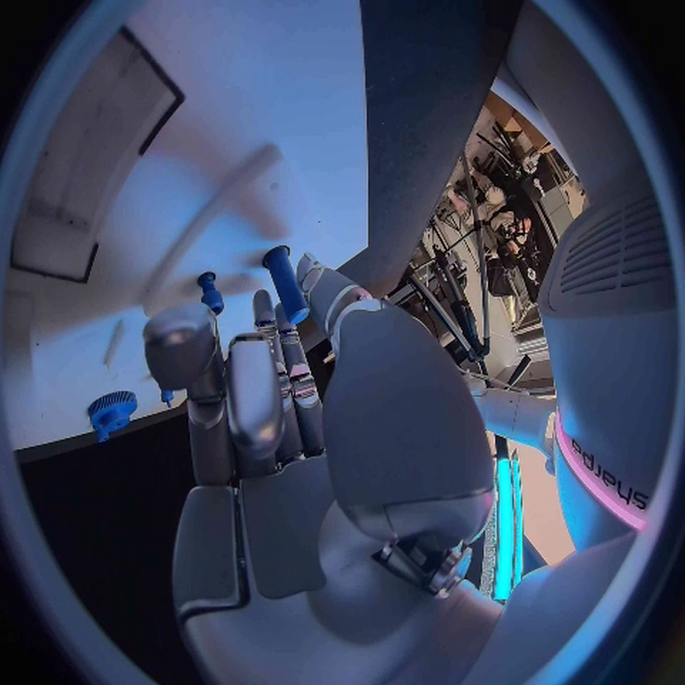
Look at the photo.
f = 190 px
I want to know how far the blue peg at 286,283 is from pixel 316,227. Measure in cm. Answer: 4.8
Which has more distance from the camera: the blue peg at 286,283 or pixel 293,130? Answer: blue peg at 286,283
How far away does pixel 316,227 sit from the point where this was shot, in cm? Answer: 14.0
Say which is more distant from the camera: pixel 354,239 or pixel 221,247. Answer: pixel 354,239
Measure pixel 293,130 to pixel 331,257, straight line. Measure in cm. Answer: 13.3
